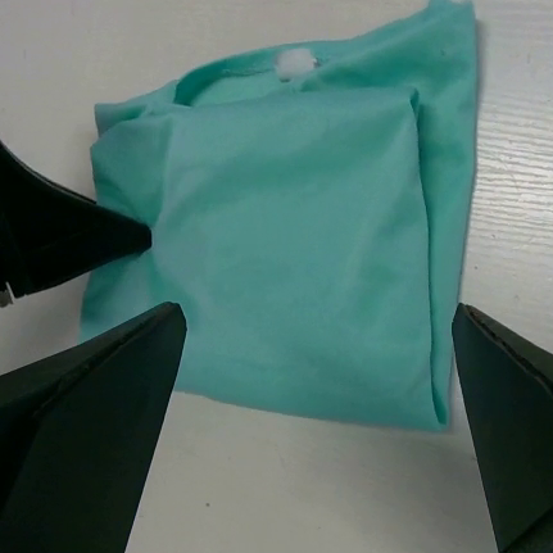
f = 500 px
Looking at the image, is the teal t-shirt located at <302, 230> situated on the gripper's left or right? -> left
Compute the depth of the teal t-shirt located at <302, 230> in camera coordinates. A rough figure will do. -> 27 cm
